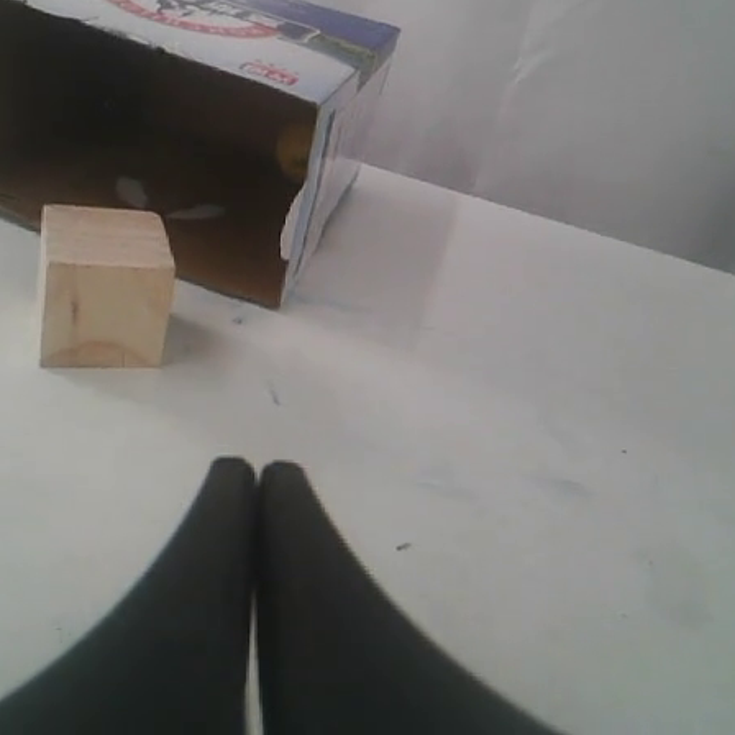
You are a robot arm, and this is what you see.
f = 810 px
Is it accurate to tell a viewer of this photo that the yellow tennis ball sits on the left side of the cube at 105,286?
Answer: no
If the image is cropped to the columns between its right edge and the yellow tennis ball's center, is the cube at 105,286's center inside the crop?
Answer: no
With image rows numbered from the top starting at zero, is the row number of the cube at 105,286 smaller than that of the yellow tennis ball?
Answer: no
